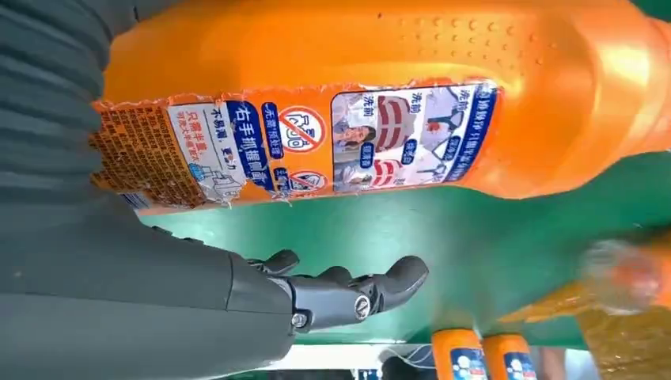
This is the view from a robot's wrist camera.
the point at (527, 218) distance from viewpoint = 279mm.
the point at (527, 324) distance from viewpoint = 614mm.
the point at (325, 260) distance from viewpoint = 343mm.
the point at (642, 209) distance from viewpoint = 270mm.
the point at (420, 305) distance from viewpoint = 487mm.
